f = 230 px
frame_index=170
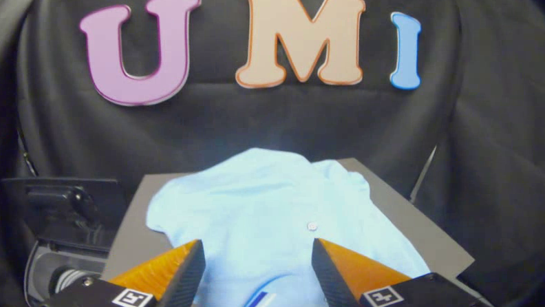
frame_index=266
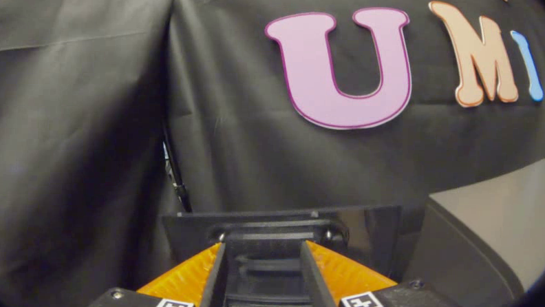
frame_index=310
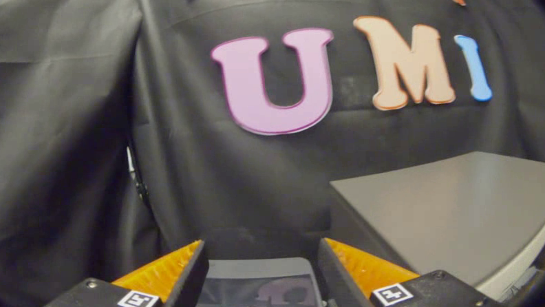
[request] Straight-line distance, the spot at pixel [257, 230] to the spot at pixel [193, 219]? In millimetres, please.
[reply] 111 millimeters
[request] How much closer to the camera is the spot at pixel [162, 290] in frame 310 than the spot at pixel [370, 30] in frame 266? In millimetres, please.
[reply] 168 millimeters
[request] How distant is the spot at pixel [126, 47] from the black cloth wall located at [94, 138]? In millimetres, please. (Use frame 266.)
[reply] 184 millimeters
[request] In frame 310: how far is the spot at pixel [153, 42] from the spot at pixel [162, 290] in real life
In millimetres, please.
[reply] 415 millimeters
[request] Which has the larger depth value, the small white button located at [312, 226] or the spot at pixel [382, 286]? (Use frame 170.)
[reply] The small white button located at [312, 226]
